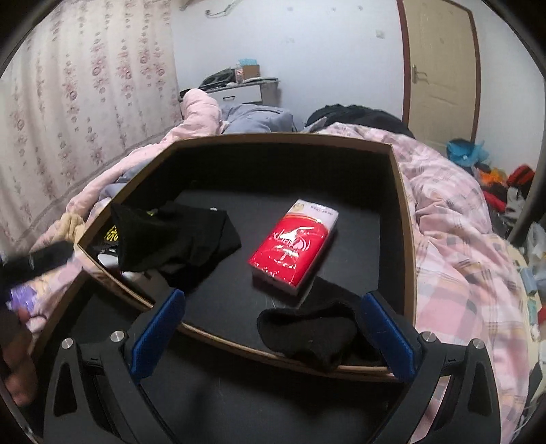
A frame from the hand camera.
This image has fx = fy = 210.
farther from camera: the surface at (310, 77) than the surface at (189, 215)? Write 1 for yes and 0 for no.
1
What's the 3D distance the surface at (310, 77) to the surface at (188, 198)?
197.9 cm
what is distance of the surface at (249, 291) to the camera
19.7 cm
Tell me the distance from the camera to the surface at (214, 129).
50.6 cm
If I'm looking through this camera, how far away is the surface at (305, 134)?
22.4 cm
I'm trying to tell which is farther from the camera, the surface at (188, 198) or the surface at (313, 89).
the surface at (313, 89)
